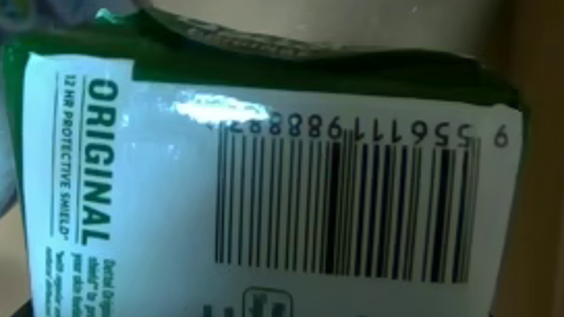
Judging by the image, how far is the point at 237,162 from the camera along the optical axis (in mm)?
66

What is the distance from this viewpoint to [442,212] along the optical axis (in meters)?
0.066

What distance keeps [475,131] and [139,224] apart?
34 mm

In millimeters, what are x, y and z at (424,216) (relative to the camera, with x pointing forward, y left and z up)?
(66, -13, -5)

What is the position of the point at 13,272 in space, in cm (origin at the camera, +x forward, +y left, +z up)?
(22.6, 9.0, -3.8)

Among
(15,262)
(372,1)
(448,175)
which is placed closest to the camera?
(448,175)

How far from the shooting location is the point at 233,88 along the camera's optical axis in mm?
64

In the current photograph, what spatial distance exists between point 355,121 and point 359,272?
15 mm

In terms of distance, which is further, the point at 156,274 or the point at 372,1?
the point at 372,1

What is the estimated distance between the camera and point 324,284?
6.9 centimetres

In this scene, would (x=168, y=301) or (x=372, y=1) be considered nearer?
(x=168, y=301)

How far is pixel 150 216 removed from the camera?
0.223ft

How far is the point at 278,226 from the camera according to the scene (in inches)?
2.65

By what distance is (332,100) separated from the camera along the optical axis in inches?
2.51

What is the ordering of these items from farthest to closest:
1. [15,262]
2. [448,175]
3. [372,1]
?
1. [15,262]
2. [372,1]
3. [448,175]

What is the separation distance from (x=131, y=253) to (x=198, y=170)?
1.1 cm

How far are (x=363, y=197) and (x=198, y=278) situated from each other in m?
0.019

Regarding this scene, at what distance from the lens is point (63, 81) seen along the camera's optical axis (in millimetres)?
64

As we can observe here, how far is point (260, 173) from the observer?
6.6 centimetres

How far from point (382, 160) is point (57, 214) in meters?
0.033

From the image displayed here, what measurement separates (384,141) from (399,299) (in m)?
0.016

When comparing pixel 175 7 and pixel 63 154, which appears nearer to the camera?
pixel 63 154

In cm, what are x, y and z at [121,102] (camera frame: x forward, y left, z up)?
(6.5, 1.6, 0.5)
